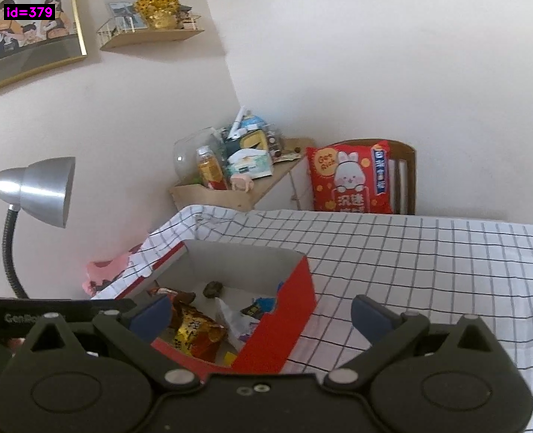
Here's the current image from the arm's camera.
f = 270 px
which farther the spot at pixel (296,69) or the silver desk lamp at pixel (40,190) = the spot at pixel (296,69)
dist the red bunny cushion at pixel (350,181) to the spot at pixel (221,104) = 0.686 m
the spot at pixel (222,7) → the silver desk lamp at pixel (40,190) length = 1.245 m
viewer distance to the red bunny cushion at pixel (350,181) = 1.113 m
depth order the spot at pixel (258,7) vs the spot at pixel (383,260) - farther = the spot at pixel (258,7)
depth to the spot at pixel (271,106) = 1.283 m
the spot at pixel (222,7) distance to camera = 1.083 m
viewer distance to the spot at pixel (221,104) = 1.230 m
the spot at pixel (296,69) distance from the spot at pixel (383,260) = 0.985 m
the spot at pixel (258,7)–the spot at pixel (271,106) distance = 0.515 m
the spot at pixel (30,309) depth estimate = 0.099 m
